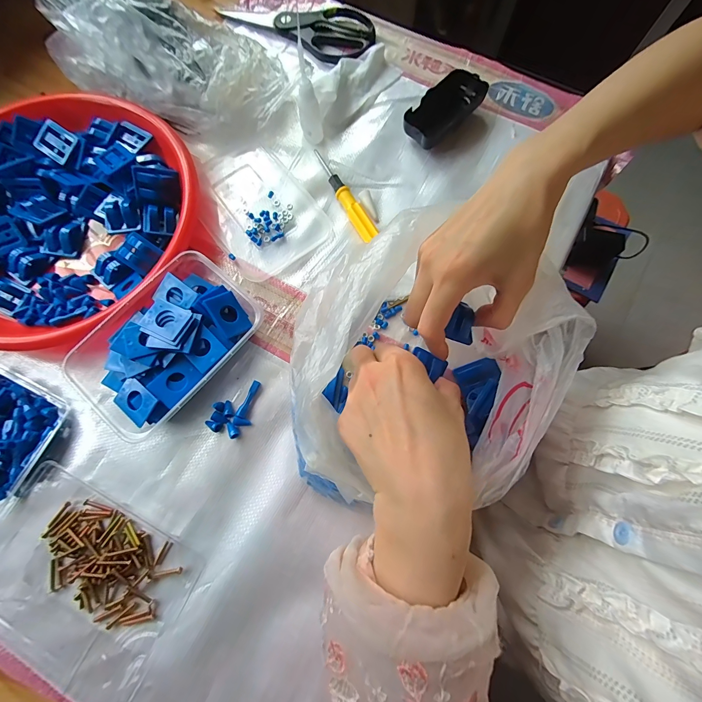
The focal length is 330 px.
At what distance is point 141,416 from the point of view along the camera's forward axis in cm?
30.3

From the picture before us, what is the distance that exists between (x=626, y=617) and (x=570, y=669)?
0.176 ft

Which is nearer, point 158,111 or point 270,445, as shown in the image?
point 270,445

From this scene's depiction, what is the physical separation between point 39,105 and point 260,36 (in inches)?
11.17

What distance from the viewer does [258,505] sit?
11.82 inches

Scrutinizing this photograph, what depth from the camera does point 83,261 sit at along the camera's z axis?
1.193ft

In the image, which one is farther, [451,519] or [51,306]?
[51,306]

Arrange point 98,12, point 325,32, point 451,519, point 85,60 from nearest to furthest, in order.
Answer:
point 451,519 → point 98,12 → point 85,60 → point 325,32

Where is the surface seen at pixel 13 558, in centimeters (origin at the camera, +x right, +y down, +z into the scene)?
(-30.3, 18.7, 29.3)

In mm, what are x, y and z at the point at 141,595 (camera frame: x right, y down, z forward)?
(-182, 213, 284)

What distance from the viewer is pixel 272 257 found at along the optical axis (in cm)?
36.3

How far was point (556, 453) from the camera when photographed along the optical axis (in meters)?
0.32

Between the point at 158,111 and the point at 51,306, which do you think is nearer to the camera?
the point at 51,306

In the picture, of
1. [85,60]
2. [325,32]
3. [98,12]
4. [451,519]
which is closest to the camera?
[451,519]

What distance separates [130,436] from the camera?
0.942 feet

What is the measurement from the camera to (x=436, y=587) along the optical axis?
0.17 metres

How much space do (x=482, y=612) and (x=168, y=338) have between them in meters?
0.31

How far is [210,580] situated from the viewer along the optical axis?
0.939ft

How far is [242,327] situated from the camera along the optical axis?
325 mm

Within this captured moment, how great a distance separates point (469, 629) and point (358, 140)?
46.8cm

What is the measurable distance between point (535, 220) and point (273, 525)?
0.32m

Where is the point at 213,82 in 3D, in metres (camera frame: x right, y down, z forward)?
(-0.151, -0.296, 0.361)

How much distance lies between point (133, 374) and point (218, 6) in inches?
20.77
